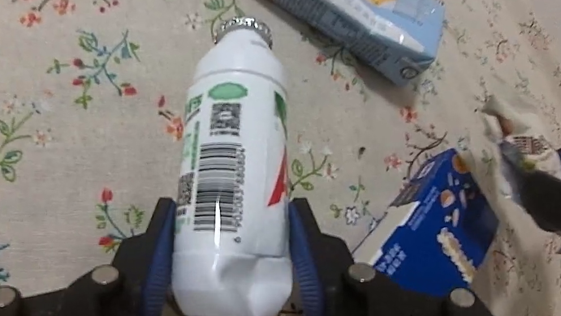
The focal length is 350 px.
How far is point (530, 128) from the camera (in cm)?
11.9
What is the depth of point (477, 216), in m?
0.145
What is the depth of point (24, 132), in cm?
12.8
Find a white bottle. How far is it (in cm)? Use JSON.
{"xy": [231, 245], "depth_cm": 9.4}
